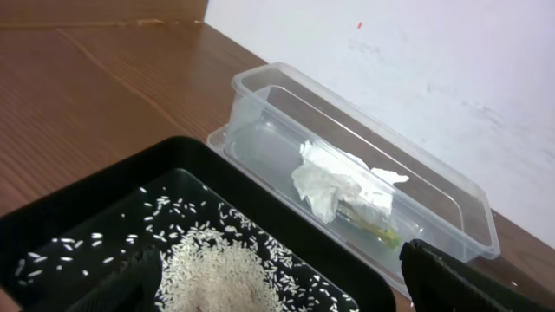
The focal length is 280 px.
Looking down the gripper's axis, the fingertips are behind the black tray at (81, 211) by 119 mm.
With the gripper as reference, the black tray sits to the left.
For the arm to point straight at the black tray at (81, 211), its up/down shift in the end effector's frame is 72 mm down.
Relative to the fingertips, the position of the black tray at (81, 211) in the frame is higher.
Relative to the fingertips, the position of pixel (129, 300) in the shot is lower.
